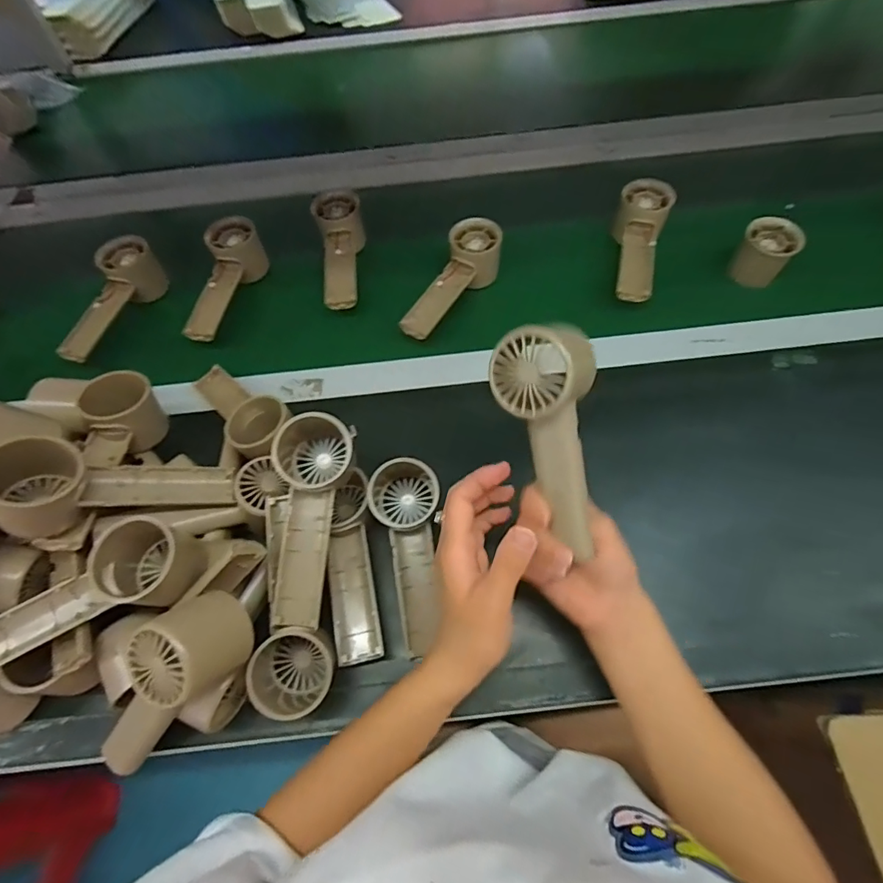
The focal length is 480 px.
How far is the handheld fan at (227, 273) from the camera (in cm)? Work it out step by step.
Endpoints: (238, 215), (210, 341)
Real size ≈ 15.1 cm
Size in the image = sqrt((238 - 210)^2 + (341 - 215)^2) = 129 px
Depth = focal length * real size / size in the image = 480 * 15.1 / 129 = 56.2 cm
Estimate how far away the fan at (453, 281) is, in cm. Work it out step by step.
Endpoints: (489, 218), (422, 340)
Real size ≈ 15.5 cm
Size in the image = sqrt((489 - 422)^2 + (340 - 218)^2) = 139 px
Depth = focal length * real size / size in the image = 480 * 15.5 / 139 = 53.5 cm
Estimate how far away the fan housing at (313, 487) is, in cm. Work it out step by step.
Endpoints: (312, 412), (312, 629)
Real size ≈ 17.1 cm
Size in the image = 629 - 412 = 217 px
Depth = focal length * real size / size in the image = 480 * 17.1 / 217 = 37.8 cm
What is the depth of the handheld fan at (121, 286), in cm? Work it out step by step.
Endpoints: (56, 353), (162, 266)
Real size ≈ 15.9 cm
Size in the image = sqrt((162 - 56)^2 + (353 - 266)^2) = 137 px
Depth = focal length * real size / size in the image = 480 * 15.9 / 137 = 55.7 cm
